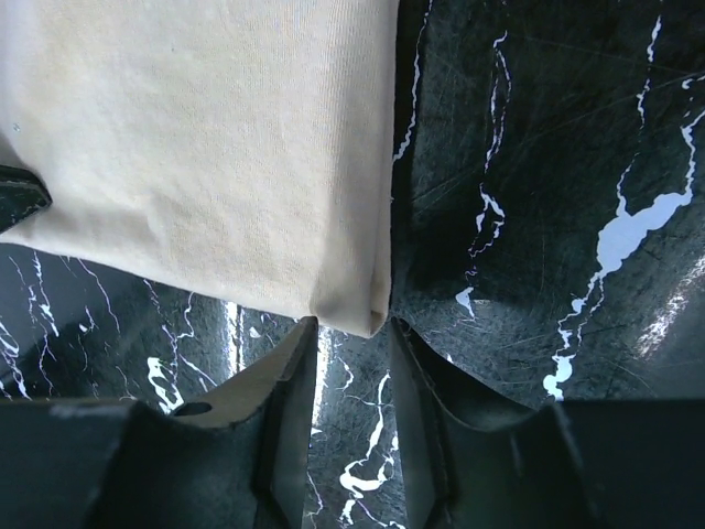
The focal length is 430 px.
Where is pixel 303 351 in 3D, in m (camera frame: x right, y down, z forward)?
(-0.014, 0.021, 0.110)

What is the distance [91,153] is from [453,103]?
143mm

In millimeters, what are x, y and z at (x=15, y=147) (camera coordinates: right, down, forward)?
(-154, -55, 193)

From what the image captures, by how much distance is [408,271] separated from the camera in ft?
0.500

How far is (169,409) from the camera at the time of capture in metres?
0.271

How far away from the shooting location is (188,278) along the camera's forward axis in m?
0.167

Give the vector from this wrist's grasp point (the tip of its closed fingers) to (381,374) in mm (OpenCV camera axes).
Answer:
(12, 25, 33)

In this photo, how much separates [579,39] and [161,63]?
12.1 centimetres

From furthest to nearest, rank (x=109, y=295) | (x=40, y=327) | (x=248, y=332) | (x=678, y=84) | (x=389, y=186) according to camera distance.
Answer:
(x=40, y=327), (x=109, y=295), (x=248, y=332), (x=389, y=186), (x=678, y=84)

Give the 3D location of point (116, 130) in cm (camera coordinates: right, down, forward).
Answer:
(-9.0, -5.2, 16.0)

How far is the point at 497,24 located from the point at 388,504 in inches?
8.77

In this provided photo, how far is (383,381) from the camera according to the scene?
18.4 centimetres

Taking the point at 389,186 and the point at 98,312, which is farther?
the point at 98,312

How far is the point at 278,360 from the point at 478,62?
0.301ft

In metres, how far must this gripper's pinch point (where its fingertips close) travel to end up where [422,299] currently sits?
0.028

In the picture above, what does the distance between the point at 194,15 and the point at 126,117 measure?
50mm

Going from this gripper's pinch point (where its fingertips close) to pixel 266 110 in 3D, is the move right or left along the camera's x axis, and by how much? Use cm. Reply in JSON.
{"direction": "left", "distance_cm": 2.5}

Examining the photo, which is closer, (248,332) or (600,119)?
(600,119)

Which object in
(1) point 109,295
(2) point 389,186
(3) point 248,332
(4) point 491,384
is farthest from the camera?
(1) point 109,295

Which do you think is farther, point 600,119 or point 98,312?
point 98,312

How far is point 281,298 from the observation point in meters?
0.152

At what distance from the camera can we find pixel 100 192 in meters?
0.178

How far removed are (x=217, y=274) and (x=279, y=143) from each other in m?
0.058

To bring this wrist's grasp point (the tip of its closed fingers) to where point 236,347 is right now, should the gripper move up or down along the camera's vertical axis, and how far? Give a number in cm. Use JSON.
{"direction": "down", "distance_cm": 1.9}

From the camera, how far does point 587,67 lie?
0.341 feet

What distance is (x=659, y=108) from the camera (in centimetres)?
10.2

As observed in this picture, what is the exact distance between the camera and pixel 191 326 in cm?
21.9
